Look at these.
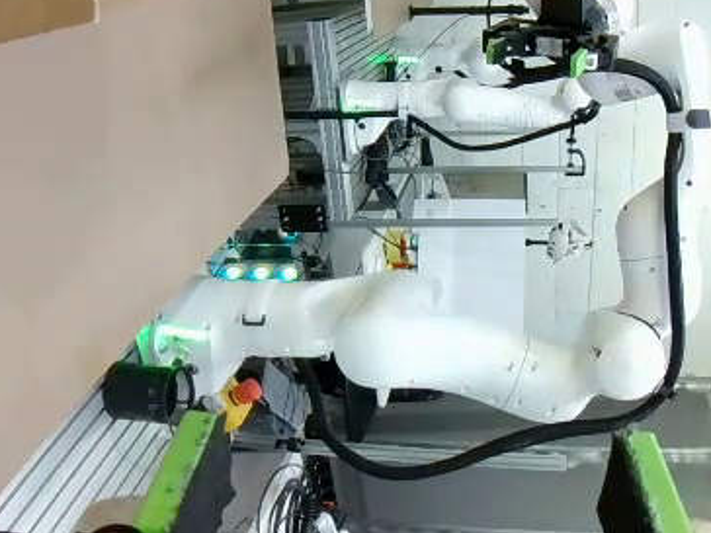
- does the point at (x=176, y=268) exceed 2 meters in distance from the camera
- No
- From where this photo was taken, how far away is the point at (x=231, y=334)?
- 0.988 meters
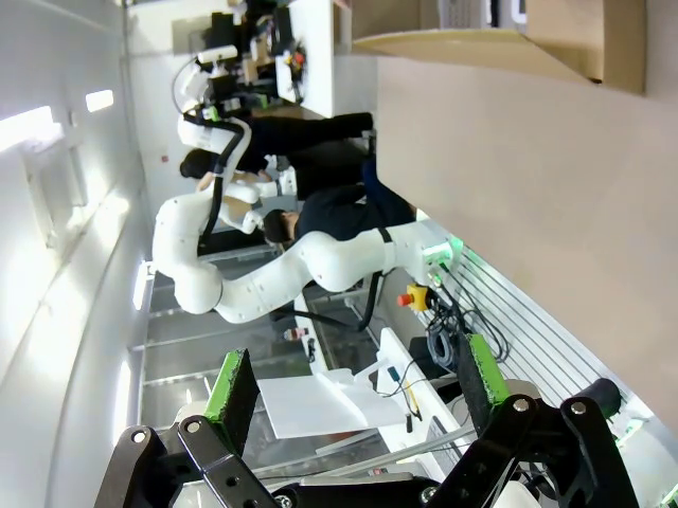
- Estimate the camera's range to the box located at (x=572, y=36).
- 0.280 meters
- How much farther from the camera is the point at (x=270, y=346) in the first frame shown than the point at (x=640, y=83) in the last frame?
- 0.686 meters
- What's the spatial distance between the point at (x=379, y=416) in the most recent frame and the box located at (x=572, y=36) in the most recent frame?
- 0.974 meters
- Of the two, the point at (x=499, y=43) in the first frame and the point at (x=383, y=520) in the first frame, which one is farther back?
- The point at (x=383, y=520) in the first frame
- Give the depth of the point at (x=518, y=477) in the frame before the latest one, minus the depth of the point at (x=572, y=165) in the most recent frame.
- 3.244 meters
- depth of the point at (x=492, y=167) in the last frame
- 0.609 meters
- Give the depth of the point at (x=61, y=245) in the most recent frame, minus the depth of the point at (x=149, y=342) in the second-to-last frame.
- 1.263 meters
